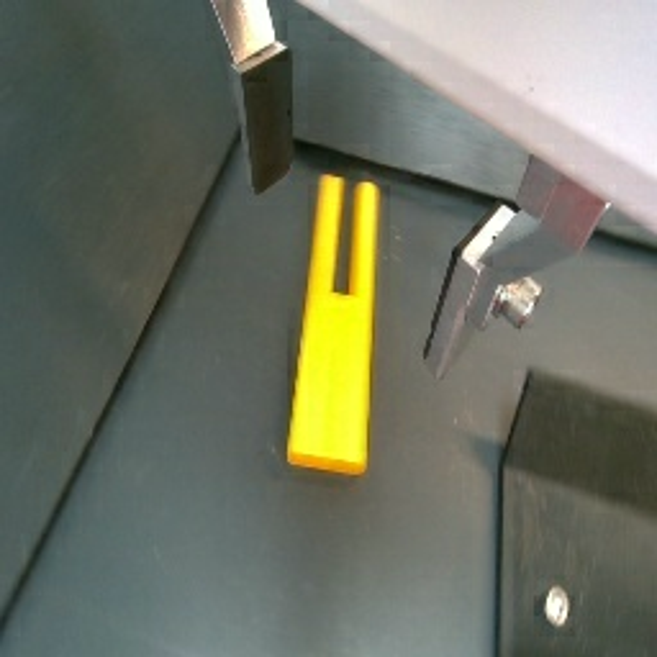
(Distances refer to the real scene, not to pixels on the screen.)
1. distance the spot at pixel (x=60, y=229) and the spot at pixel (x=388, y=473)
191 mm.
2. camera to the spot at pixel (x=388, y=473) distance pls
209 mm.
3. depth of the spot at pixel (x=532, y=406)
198 mm.
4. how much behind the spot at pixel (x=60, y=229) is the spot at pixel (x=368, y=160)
94 mm.
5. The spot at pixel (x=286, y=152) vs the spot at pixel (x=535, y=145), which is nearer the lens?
The spot at pixel (x=535, y=145).
